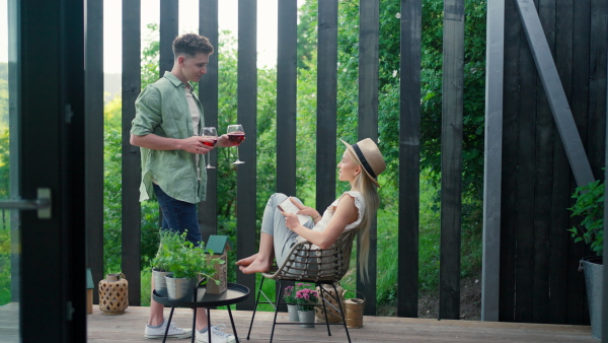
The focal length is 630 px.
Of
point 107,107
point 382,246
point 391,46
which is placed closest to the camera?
point 391,46

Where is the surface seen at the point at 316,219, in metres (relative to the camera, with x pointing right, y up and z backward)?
(0.07, -0.26, -3.44)

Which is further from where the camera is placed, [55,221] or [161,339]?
[161,339]

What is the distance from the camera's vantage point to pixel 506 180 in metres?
3.64

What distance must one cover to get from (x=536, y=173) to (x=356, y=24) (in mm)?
1973

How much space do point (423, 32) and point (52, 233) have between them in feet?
12.0

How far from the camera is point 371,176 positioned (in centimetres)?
314

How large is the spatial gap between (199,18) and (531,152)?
2081 millimetres

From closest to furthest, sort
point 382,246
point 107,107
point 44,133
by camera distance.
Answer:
point 44,133
point 382,246
point 107,107

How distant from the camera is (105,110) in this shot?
746 centimetres

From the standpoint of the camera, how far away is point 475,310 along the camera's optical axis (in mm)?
4938

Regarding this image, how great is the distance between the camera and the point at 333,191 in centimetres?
371

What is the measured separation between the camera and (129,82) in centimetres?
382

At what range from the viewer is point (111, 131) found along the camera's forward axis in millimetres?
5781

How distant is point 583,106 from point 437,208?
140cm

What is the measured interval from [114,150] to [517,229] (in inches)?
142

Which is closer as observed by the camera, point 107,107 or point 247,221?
point 247,221

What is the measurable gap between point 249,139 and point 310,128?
105 inches

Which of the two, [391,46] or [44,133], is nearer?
[44,133]

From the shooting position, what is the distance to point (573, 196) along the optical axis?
336 centimetres

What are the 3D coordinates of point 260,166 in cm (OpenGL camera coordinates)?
(-39, 4, -567)

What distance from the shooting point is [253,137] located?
3.75 meters

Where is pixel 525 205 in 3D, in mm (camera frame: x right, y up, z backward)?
(1269, -195, -3633)
